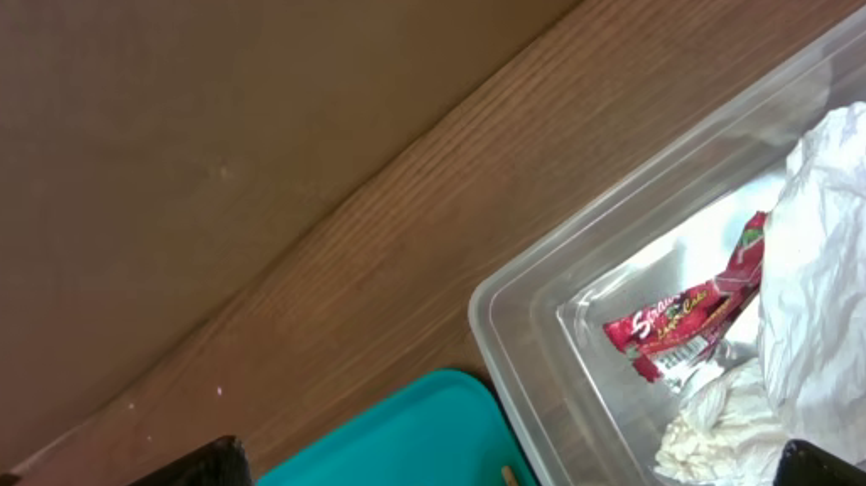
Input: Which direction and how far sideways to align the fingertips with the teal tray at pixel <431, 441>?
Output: 66 millimeters left
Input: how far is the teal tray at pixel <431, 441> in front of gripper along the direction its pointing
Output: 272 millimeters
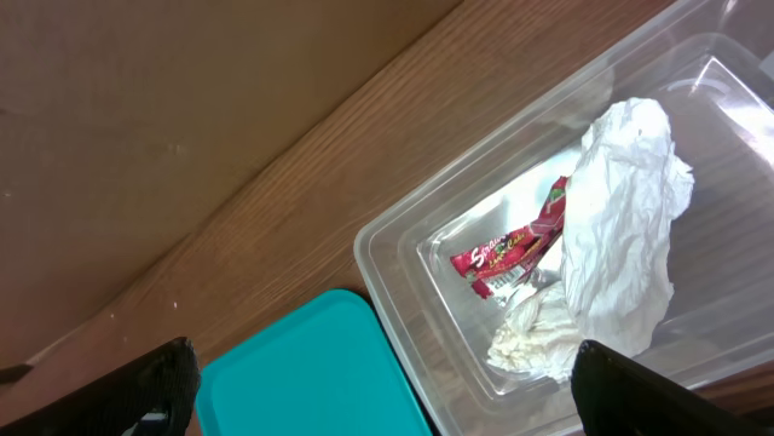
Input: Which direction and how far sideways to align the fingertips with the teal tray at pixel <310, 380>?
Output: 86 millimeters left
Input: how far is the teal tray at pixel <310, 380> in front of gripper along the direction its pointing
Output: 258 millimeters
